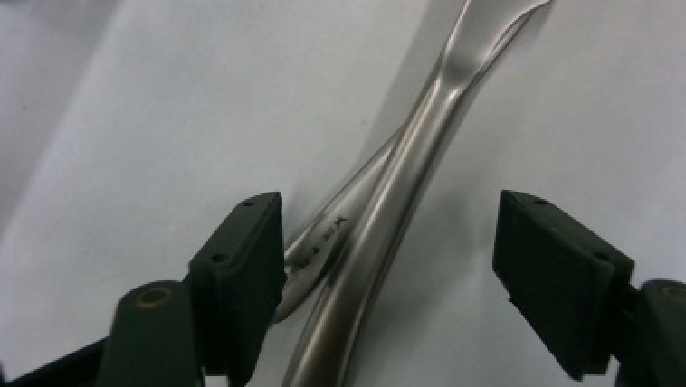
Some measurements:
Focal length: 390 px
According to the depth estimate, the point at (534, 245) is 79 mm from the camera.
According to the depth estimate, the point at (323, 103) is 113 mm from the camera.
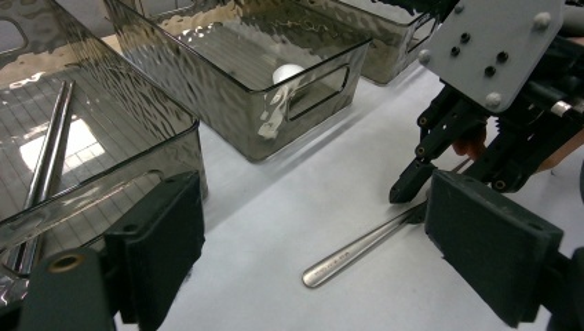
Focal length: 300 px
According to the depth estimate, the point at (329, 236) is 226 mm from the camera.
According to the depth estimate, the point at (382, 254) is 220 mm from the camera.
